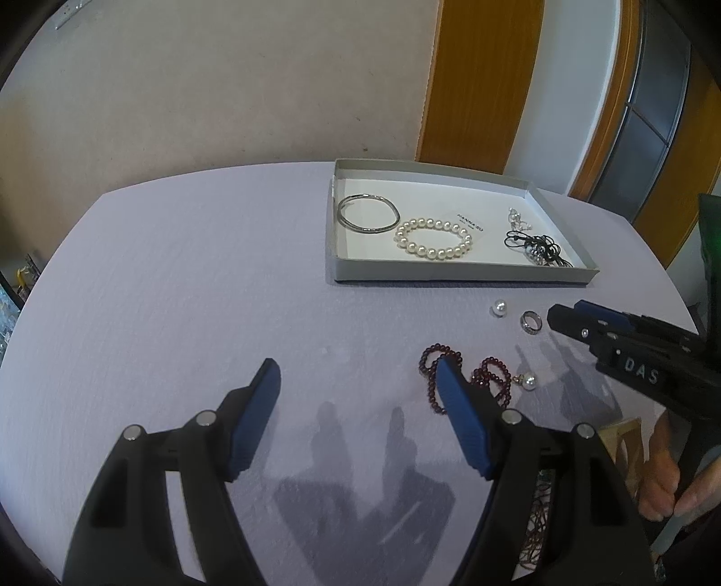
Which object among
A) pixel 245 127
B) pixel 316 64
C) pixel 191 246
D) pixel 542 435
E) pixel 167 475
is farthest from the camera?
pixel 245 127

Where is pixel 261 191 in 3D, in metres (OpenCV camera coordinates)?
(-0.125, -0.131, 0.320)

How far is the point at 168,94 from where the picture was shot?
0.268m

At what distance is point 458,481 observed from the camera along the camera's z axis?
13.4 centimetres

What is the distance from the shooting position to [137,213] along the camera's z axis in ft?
0.956

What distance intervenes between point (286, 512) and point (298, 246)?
0.220 metres

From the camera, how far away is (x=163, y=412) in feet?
0.474

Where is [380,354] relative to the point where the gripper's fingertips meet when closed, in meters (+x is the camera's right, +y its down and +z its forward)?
(0.014, 0.007, 0.059)

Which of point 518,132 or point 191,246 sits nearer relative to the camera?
point 191,246

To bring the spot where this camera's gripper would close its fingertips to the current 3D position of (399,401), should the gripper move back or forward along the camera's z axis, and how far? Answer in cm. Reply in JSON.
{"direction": "forward", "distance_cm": 3.8}

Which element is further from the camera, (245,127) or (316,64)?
(245,127)

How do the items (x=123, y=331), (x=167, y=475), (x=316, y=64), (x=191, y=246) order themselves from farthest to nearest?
(x=316, y=64)
(x=191, y=246)
(x=123, y=331)
(x=167, y=475)

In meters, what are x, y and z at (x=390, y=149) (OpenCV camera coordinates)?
(0.050, -0.235, 0.406)

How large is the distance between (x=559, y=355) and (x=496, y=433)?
0.185m

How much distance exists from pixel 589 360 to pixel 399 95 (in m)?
0.417

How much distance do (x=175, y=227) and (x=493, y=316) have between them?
0.351 meters

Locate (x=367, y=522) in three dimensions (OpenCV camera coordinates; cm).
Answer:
(0.5, 12.9, 11.8)

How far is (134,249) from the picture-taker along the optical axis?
0.245 meters

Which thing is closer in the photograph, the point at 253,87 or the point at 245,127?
the point at 253,87

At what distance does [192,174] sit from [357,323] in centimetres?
37.8

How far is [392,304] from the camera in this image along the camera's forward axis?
218 mm

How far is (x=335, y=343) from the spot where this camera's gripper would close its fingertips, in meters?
0.065

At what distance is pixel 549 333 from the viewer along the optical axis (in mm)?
208

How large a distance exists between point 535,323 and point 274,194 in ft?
1.048

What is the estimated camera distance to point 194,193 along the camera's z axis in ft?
1.047

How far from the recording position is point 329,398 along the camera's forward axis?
167 mm

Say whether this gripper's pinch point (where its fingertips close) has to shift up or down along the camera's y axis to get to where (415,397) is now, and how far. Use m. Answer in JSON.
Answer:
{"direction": "down", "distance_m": 0.033}
